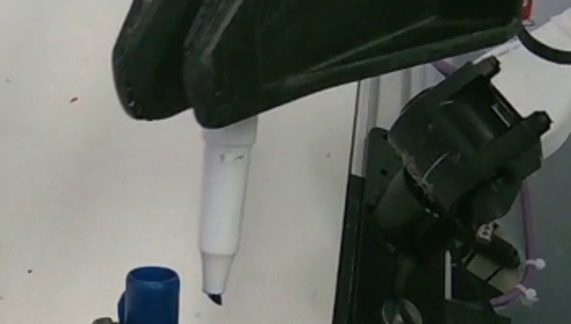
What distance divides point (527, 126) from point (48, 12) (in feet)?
1.282

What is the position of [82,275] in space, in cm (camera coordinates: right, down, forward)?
(-13.6, 7.5, 45.7)

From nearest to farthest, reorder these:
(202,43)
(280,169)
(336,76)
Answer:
(202,43) < (336,76) < (280,169)

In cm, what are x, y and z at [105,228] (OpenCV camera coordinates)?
(-12.7, 4.6, 48.6)

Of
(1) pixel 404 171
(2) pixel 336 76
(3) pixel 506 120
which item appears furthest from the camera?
(1) pixel 404 171

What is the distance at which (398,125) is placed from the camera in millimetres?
481

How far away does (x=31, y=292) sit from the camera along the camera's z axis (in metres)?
0.437

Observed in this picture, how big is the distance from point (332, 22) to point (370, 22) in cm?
1.1

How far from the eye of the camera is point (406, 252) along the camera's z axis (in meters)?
0.542

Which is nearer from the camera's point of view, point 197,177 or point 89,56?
point 197,177

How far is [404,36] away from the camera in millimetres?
146

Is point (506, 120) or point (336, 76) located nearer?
point (336, 76)

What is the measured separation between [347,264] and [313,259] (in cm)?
2.6

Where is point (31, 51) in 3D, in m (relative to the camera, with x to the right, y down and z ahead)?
(-0.207, -0.090, 0.568)

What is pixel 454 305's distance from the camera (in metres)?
0.538

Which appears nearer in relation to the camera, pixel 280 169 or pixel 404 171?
pixel 404 171

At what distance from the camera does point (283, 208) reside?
1.804 feet

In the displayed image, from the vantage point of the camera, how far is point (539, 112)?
1.474ft

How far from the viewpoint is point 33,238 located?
0.463m

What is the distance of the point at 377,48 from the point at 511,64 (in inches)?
13.61

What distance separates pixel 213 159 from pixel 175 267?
1.212 feet

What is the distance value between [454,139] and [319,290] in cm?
14.2

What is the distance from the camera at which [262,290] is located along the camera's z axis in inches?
19.59
